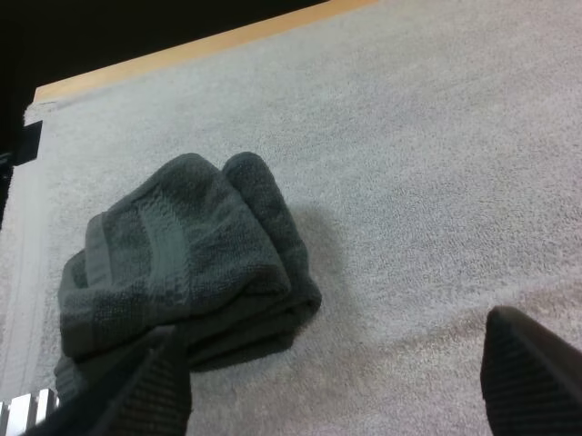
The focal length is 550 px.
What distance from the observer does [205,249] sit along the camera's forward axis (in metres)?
0.345

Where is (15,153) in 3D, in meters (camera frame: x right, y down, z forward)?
(-0.290, -0.075, 0.563)

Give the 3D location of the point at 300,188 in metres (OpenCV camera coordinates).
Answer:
(-0.003, -0.032, 0.445)

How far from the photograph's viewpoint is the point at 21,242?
46.8cm

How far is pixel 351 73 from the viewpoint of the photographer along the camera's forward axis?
54.2 cm

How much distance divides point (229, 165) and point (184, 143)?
0.445 feet

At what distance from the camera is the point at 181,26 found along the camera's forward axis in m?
0.688

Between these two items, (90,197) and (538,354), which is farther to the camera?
(90,197)

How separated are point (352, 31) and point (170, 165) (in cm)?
29.4

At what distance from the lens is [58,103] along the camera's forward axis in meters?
0.615

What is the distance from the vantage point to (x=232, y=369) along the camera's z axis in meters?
0.347

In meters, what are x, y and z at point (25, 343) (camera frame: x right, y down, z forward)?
(-0.195, 0.082, 0.392)

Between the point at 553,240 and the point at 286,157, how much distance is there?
8.67 inches

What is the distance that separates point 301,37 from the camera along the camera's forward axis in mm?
607

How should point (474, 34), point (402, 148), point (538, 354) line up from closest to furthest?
point (538, 354)
point (402, 148)
point (474, 34)

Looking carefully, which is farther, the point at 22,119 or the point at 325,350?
the point at 22,119

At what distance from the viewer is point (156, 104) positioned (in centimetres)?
57.5

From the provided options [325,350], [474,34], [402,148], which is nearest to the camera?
[325,350]

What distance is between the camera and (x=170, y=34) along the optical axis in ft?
2.238

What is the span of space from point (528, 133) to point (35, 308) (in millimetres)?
399

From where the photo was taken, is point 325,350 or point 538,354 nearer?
point 538,354

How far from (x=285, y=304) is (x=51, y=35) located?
1.957ft

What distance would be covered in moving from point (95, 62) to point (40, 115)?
4.23 inches
